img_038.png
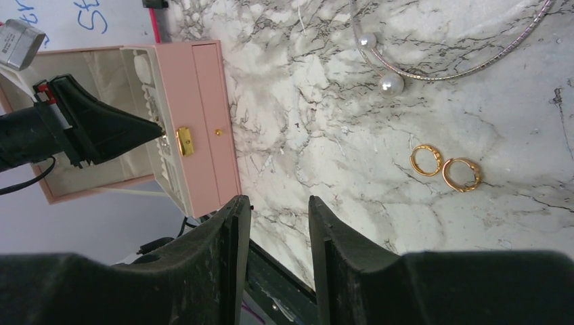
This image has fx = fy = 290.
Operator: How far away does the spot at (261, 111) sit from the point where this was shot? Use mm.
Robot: Roughly 335 millimetres.
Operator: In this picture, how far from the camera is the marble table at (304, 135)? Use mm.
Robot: Roughly 285 millimetres.
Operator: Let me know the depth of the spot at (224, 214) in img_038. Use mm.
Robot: Roughly 112 millimetres.
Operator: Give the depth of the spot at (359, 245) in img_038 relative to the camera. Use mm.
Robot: Roughly 82 millimetres.
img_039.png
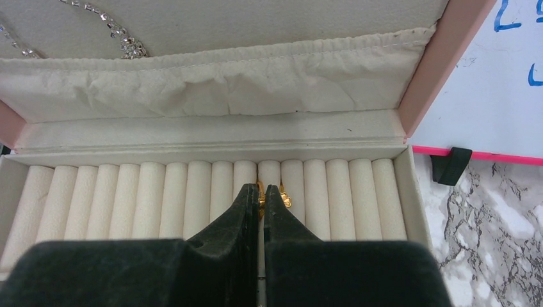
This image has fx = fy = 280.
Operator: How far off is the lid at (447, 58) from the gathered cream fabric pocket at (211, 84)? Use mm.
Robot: Roughly 100 millimetres.
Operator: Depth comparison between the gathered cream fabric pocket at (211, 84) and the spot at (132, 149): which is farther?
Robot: The spot at (132, 149).
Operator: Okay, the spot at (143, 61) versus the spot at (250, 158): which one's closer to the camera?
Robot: The spot at (143, 61).
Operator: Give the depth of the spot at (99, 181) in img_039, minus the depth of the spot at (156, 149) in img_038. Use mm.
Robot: -345 millimetres.
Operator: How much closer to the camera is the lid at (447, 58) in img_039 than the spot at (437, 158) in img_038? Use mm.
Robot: 71 millimetres.
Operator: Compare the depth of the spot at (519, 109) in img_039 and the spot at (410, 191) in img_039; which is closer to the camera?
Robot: The spot at (410, 191) in img_039.
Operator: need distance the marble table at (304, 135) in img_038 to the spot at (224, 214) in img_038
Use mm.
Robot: Roughly 184 millimetres.
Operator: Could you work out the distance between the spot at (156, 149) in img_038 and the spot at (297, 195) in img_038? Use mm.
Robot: Roughly 303 millimetres.
